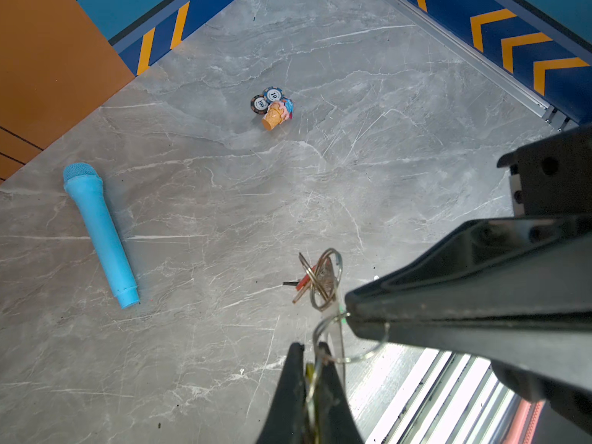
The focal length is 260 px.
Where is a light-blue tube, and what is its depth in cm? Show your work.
Pixel: (101, 231)
Edges: (73, 163), (137, 303)
Size in the image = √((137 - 73)² + (303 - 163)²) = 154 px
True size ≈ 23.2 cm
Distance = focal length · true size / size in the image = 260 · 23.2 / 154 = 39.2 cm
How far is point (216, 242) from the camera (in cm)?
43.4
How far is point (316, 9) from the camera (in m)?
0.571
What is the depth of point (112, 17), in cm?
41.7
